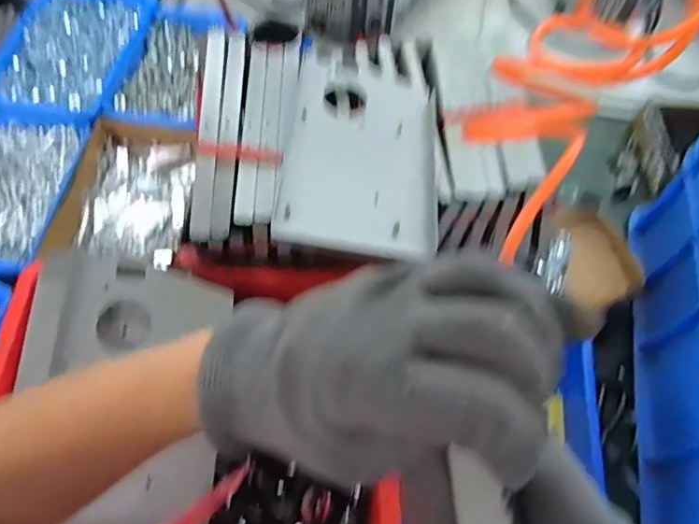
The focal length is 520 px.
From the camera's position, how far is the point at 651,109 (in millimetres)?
806

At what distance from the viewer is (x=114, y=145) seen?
0.78 meters

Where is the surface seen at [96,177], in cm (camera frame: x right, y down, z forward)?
(-37.5, -12.5, 74.1)

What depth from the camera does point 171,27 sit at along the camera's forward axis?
85.5 cm

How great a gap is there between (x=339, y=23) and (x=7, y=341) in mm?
716

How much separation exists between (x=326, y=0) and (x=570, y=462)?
81.9cm

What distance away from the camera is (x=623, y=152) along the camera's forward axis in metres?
0.83

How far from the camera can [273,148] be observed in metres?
0.58

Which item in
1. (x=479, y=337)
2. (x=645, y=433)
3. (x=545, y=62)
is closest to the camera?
(x=479, y=337)

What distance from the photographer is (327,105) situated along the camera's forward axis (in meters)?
0.62

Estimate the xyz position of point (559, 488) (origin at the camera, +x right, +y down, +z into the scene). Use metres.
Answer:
(0.120, 0.131, 0.319)

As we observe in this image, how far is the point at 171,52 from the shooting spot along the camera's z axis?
33.23 inches

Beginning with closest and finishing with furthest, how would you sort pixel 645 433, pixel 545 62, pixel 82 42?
pixel 545 62 < pixel 645 433 < pixel 82 42

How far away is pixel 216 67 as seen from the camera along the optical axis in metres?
0.60

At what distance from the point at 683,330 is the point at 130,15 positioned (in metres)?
0.94

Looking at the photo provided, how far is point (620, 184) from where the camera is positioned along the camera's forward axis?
807 millimetres

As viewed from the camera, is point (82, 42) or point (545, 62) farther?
point (82, 42)

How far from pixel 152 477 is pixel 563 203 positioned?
64.7 cm

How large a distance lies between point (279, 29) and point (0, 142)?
449mm

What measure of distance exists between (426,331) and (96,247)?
67.6 cm

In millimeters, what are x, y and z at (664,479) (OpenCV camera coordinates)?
(327, 226, 581)

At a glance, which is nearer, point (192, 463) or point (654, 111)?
point (192, 463)

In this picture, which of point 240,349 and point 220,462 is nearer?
point 240,349
